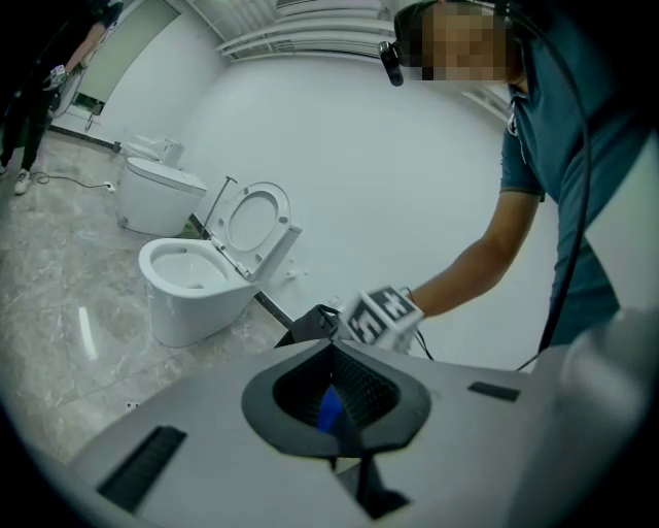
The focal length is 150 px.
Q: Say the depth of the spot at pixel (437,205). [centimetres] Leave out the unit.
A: 88.3
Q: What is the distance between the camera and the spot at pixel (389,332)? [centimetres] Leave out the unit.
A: 15.4
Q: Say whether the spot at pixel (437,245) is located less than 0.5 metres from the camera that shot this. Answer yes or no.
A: no
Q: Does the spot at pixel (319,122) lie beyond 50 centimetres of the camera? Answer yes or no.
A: yes
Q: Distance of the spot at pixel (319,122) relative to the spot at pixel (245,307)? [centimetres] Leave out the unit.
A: 164.1
